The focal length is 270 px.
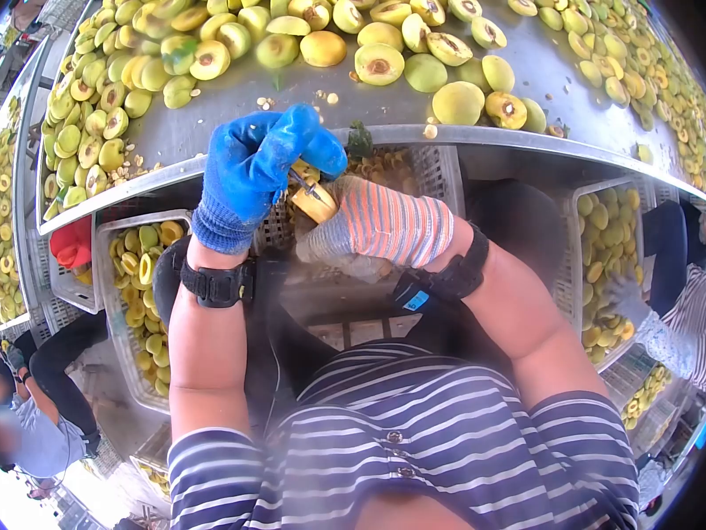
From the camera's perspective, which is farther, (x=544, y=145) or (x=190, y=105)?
(x=190, y=105)

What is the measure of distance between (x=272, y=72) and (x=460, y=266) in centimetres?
33.9

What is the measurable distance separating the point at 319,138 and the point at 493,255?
179 millimetres

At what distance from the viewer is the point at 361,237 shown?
201 mm

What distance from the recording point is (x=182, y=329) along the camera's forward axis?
209mm

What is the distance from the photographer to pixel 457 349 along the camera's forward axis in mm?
348

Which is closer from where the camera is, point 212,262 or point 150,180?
point 212,262

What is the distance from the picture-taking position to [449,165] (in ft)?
1.320

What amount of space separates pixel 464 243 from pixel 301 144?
0.157 meters

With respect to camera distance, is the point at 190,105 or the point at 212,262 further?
the point at 190,105

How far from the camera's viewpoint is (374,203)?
8.04 inches

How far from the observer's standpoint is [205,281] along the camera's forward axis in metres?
0.202

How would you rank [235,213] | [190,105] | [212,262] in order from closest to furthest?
[235,213], [212,262], [190,105]

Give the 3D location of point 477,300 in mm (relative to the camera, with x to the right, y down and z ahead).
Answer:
(119, 33, 237)

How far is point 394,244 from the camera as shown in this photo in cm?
20.8

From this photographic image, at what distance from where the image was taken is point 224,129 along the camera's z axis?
155 mm

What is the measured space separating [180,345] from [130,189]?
9.26 inches

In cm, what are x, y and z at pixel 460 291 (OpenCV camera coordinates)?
(10.0, 2.4, 23.7)

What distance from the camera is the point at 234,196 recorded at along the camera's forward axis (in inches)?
6.54

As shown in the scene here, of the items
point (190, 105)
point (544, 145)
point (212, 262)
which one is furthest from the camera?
point (190, 105)

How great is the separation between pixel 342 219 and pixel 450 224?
0.288ft

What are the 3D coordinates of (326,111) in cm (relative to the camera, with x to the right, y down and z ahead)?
(-3.0, -19.4, 30.4)

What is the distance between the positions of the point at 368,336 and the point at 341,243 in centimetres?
60.8
